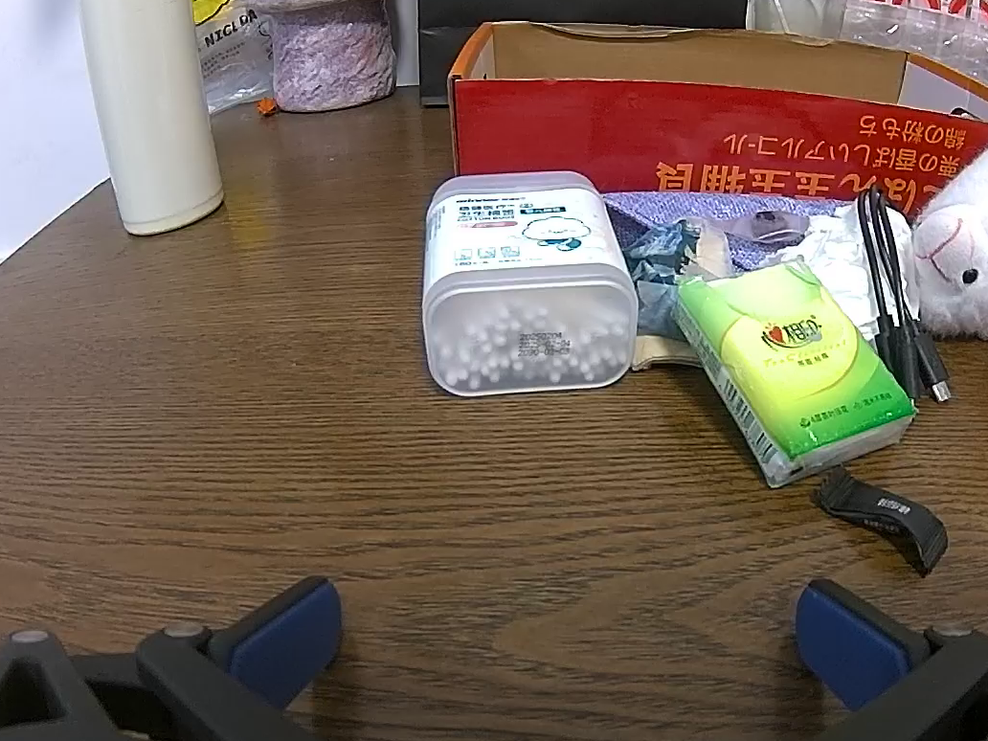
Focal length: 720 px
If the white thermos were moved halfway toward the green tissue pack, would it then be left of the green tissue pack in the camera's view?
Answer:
yes
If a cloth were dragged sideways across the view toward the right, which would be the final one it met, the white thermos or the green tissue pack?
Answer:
the green tissue pack
